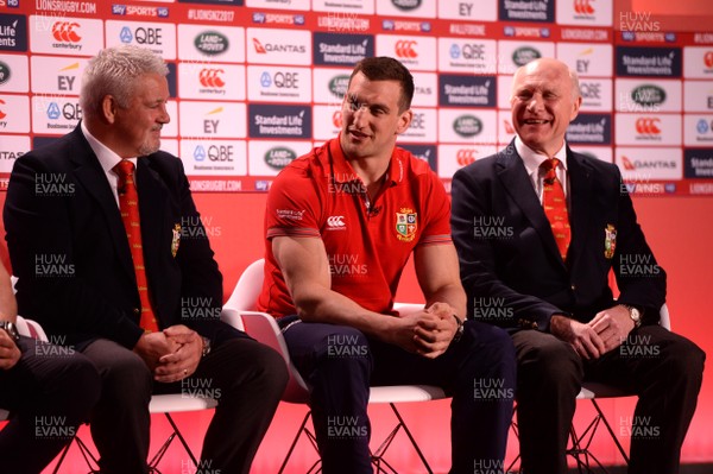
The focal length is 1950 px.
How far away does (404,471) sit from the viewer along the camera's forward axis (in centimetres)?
921

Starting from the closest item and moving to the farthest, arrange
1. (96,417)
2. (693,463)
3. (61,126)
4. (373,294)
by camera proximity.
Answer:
1. (96,417)
2. (373,294)
3. (61,126)
4. (693,463)

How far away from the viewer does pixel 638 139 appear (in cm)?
948

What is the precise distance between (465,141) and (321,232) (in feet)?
8.03

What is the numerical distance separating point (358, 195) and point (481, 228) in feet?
2.31

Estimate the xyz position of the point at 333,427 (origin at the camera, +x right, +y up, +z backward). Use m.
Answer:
(-0.07, -0.57, -5.83)

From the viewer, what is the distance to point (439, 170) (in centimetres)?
905

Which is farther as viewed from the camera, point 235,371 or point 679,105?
point 679,105

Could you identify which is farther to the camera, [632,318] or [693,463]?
[693,463]

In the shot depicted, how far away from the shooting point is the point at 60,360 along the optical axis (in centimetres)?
543

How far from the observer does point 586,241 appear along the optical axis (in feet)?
24.4

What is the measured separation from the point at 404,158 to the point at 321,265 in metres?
0.88

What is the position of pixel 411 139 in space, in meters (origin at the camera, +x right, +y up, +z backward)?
(0.25, 0.45, -8.93)

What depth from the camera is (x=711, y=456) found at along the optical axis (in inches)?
383

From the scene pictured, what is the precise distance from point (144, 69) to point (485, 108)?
120 inches

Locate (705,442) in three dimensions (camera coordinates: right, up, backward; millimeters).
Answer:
(1738, -1024, -9727)

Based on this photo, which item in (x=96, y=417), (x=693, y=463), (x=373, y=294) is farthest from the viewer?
(x=693, y=463)

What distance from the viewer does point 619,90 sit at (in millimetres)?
9453

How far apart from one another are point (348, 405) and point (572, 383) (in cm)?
101

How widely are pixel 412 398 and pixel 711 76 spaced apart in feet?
12.5

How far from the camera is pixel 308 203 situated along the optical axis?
21.7ft

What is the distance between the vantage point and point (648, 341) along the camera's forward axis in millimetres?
7105

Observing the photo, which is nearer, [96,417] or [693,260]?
[96,417]
